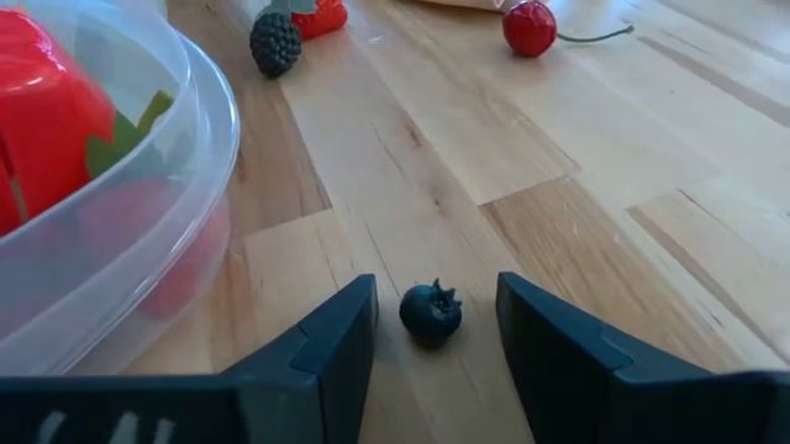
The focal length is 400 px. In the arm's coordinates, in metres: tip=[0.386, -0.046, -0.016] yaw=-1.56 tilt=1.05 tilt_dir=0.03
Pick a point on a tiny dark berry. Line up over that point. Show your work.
Tiny dark berry: pixel (431, 312)
Going straight down, the gripper lands at: (442, 291)
Error right in the picture ~ -0.004 m
Error up in the picture ~ -0.008 m
Picture right, in the arm's axes = (cos(yaw), sin(yaw)) = (cos(-1.56), sin(-1.56)) = (0.011, -1.000)
Picture up, in the arm's axes = (-sin(yaw), cos(yaw)) = (1.000, 0.011)
Move = error right * picture right + error up * picture up = -0.004 * (0.011, -1.000) + (-0.008) * (1.000, 0.011) = (-0.008, 0.004) m
Goal = tip + move = (0.386, -0.046) + (-0.008, 0.004) = (0.378, -0.042) m
Length of the move = sqrt((-0.008)**2 + 0.004**2) = 0.009 m
Already lined up (within 0.02 m)? 0.009 < 0.02, so yes
